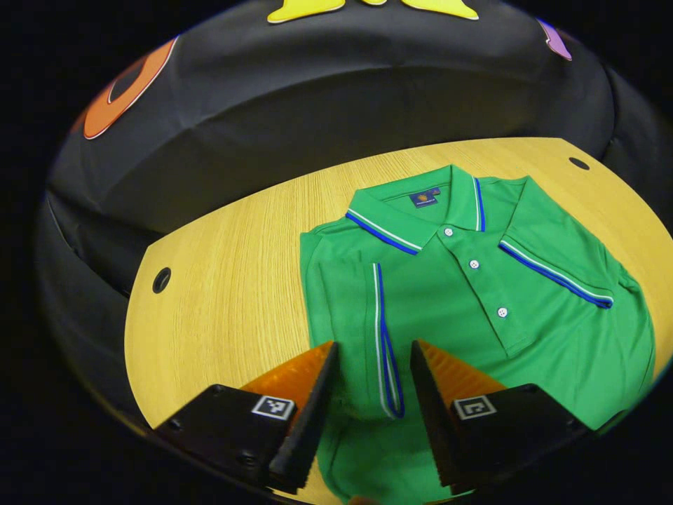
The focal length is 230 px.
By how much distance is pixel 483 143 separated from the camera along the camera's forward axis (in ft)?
1.012

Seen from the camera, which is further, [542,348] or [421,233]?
[421,233]

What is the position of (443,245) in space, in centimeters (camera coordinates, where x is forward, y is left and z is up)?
(19.0, -9.8, 0.7)

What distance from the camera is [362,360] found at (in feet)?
0.471

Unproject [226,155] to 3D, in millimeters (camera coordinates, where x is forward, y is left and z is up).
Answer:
(299, 184, 173)

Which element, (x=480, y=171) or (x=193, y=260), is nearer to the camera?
(x=480, y=171)

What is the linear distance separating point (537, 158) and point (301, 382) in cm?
49.0

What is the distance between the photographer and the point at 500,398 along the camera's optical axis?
0.166 ft

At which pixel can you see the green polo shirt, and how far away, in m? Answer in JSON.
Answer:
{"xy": [479, 308], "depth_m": 0.141}

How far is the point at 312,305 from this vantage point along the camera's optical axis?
0.192 m

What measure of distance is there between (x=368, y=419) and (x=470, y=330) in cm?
10.6

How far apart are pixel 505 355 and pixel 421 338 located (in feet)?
0.221

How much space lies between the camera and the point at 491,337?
0.408 ft

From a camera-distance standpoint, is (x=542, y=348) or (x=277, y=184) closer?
(x=542, y=348)

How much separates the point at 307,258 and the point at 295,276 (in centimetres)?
2.5

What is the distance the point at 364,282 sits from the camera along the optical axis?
191 mm

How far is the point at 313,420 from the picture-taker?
2.71 inches

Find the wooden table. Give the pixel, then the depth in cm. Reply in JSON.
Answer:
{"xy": [228, 281], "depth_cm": 24.9}

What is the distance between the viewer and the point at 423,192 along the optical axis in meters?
0.248
